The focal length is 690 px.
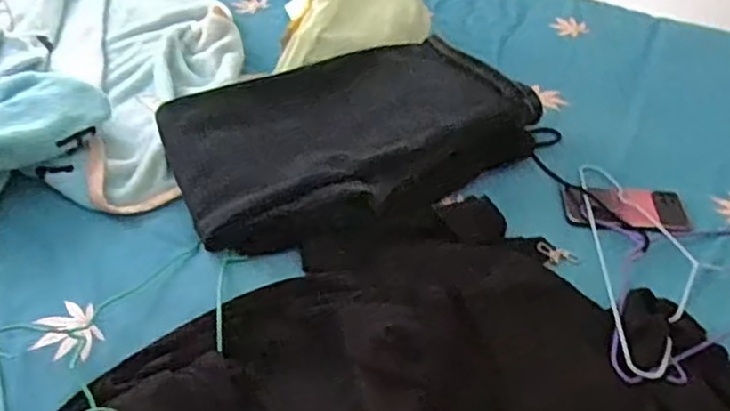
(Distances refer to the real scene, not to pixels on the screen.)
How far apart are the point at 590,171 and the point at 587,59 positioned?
33.2 centimetres

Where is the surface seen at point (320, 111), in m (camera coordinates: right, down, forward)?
(-0.062, -0.133, 0.981)

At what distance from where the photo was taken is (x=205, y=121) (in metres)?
0.972

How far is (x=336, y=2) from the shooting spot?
109.5cm

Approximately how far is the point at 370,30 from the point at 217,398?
2.060 ft

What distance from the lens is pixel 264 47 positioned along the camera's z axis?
117.3 centimetres

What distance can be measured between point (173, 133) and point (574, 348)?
1.938ft

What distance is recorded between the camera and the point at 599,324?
0.737 meters

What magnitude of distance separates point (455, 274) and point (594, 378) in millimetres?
181

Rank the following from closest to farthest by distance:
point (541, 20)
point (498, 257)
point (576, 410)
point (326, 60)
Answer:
point (576, 410), point (498, 257), point (326, 60), point (541, 20)

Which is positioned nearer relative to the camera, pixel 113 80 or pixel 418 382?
pixel 418 382

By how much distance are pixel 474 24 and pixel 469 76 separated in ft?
1.235

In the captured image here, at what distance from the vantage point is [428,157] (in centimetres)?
90.3

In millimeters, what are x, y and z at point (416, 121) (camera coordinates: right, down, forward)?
(69, -114, 939)

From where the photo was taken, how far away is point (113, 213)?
86.8 cm

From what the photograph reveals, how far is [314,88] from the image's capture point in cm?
101.6

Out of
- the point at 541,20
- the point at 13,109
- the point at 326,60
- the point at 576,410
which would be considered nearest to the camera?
the point at 576,410

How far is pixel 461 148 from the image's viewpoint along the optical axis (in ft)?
2.988

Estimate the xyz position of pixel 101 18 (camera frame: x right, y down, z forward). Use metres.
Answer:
(-0.465, -0.331, 1.226)

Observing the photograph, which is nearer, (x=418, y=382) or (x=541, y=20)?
(x=418, y=382)

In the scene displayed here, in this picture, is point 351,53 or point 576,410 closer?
point 576,410

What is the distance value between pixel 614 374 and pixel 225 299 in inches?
16.57

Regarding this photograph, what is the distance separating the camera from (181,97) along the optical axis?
103.0 cm
